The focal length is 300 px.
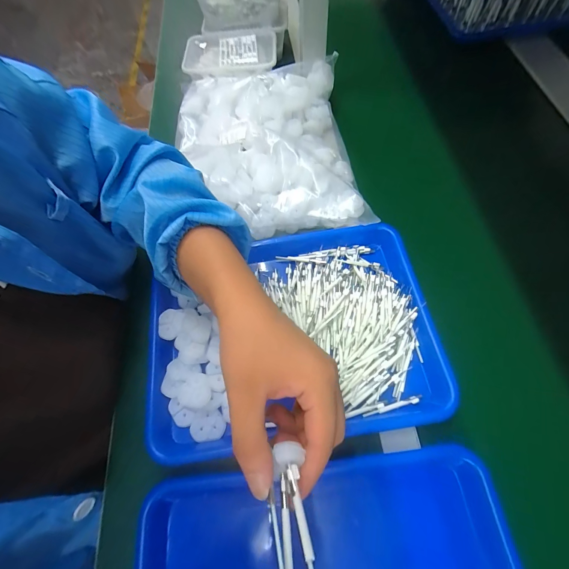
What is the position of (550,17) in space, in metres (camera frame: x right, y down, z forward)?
(0.576, -0.577, 0.640)

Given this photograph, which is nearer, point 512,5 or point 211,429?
point 211,429

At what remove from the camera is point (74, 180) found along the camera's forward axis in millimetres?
259

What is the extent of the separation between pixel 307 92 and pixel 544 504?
0.911m

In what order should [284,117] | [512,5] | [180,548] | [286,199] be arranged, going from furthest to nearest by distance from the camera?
1. [512,5]
2. [284,117]
3. [286,199]
4. [180,548]

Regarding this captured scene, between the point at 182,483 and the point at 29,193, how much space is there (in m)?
0.287

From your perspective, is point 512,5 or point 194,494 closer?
point 194,494

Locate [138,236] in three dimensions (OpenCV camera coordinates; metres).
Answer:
(-0.149, -0.049, 0.303)

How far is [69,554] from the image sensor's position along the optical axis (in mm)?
336

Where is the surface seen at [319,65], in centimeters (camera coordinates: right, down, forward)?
(5.9, -36.7, 49.5)

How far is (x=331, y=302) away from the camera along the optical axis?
0.360 meters

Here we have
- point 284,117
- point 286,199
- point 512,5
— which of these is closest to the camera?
point 286,199

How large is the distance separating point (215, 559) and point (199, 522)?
0.118 ft

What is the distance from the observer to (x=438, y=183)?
734 millimetres

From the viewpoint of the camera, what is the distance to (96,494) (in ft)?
0.971

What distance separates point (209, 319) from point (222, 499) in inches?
7.60

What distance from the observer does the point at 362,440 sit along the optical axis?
1.095ft

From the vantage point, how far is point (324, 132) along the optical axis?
0.503 meters

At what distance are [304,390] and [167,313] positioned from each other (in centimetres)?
23.0

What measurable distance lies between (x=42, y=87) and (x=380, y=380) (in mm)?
401

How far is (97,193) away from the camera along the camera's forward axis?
281 millimetres

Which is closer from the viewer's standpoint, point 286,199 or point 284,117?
point 286,199

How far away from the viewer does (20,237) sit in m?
0.208
